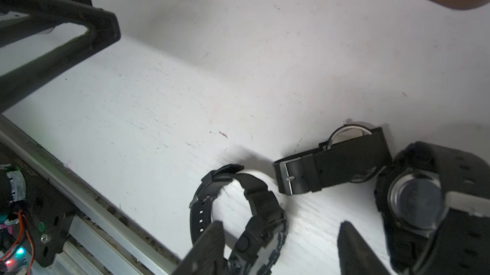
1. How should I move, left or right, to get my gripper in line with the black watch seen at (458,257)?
right
